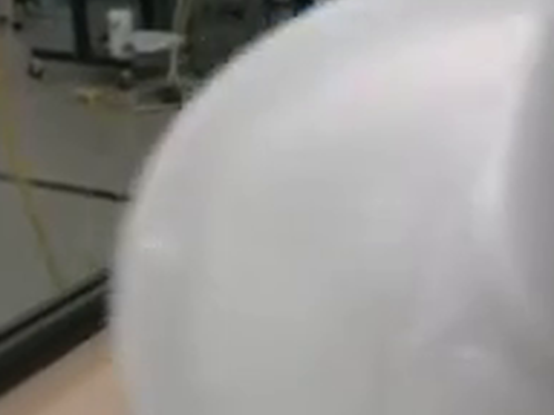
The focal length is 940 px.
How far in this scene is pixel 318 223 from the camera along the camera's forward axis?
0.077 m

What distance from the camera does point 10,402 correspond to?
1.409ft

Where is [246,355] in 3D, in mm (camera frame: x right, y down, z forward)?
(-2, 11, 71)

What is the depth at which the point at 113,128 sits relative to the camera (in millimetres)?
3832

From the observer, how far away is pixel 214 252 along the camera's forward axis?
7.7 cm

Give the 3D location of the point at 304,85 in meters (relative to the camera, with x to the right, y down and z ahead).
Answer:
(0.003, -0.011, 0.087)

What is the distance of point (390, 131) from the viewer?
81 millimetres

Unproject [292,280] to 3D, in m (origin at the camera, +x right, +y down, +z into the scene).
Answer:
(0.001, 0.006, 0.074)

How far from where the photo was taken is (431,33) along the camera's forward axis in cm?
8.8

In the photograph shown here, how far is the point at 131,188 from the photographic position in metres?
3.169

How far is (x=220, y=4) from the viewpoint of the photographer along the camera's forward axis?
4918mm

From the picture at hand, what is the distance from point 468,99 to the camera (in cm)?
8.1
